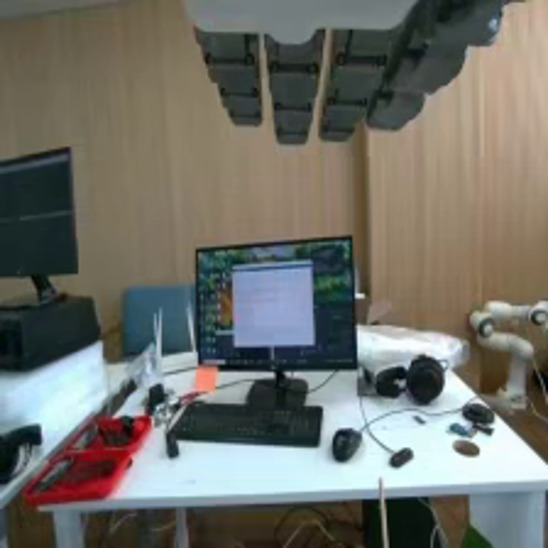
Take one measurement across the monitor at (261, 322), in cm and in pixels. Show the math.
Actual span: about 52.9 cm
Endpoints: (200, 325), (354, 318)
Span in pixels = sqrt((354 - 200)^2 + (325 - 318)^2) = 154 px
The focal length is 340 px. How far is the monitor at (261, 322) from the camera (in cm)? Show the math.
Distance from the camera = focal length * actual span / span in pixels = 340 * 52.9 / 154 = 116.8 cm
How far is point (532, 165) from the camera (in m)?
2.563
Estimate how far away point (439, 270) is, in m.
2.588
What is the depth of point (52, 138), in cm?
281.3
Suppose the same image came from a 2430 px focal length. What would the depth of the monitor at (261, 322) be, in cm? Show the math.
Distance from the camera = focal length * actual span / span in pixels = 2430 * 52.9 / 154 = 834.7 cm
